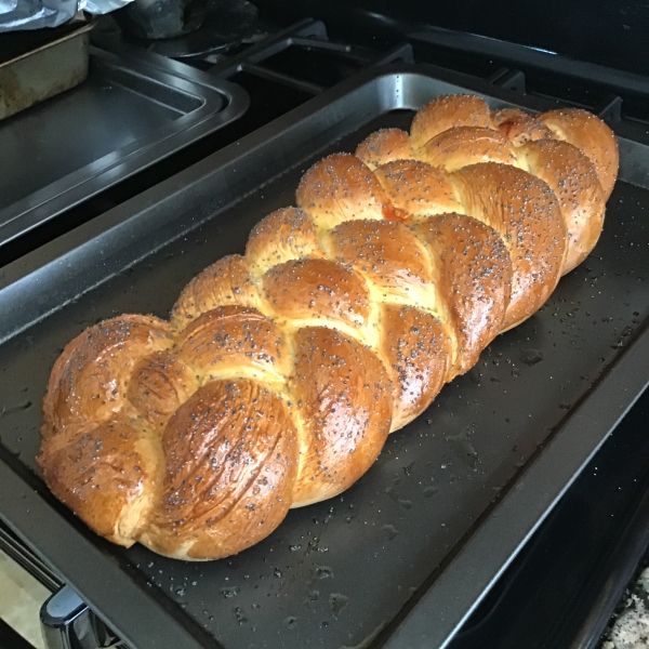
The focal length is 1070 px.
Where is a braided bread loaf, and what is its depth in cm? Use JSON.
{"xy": [325, 329], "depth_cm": 52.6}
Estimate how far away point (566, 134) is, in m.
0.666
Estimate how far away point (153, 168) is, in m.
0.707
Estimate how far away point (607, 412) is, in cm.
54.2
